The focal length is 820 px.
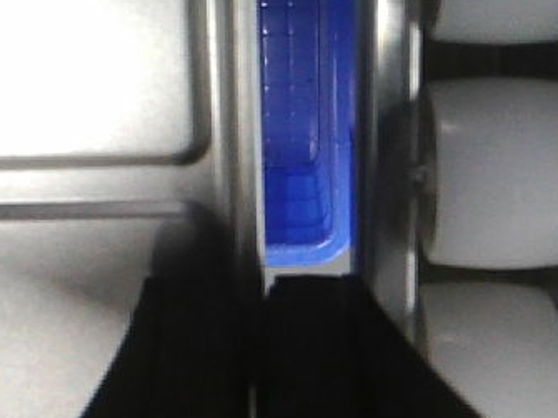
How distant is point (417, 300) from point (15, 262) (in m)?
0.069

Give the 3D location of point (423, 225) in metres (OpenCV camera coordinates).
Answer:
(0.024, 0.003, 0.137)

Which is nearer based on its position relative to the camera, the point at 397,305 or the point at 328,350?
the point at 328,350

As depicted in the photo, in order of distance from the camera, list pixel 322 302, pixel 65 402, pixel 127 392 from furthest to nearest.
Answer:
pixel 65 402
pixel 322 302
pixel 127 392

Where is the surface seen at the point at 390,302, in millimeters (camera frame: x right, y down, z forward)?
(19, 16, 144)

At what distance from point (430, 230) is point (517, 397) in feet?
0.102

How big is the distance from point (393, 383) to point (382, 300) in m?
0.060

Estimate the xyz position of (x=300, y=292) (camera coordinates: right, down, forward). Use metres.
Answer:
(0.003, 0.011, 0.107)

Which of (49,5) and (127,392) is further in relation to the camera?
(49,5)

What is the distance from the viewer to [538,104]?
0.422ft

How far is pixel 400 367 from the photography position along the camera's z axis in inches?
3.46

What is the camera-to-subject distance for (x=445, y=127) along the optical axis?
5.06 inches

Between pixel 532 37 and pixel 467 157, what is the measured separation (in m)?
0.021

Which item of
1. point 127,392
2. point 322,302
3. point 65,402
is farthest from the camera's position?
point 65,402

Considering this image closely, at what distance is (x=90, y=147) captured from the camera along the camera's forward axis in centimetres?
11.2

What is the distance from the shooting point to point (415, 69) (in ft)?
0.433

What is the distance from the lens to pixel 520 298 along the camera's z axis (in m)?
0.145

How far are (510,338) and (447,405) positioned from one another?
6.5 centimetres

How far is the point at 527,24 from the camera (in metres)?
0.122

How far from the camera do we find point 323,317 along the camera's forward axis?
101 mm

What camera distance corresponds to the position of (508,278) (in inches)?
5.86

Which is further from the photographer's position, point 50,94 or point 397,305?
point 397,305

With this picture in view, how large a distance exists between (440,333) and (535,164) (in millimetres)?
34
